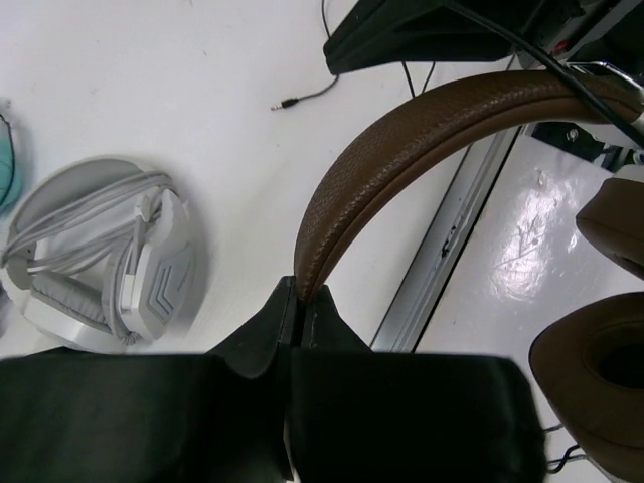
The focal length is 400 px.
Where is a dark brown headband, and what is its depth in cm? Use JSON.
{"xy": [413, 138], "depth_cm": 11.2}
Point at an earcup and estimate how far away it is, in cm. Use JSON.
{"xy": [72, 297], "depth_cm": 35.7}
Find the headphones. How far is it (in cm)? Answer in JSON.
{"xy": [148, 251], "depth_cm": 35.5}
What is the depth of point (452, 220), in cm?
42.8
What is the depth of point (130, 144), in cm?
48.2
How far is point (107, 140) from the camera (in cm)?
48.6
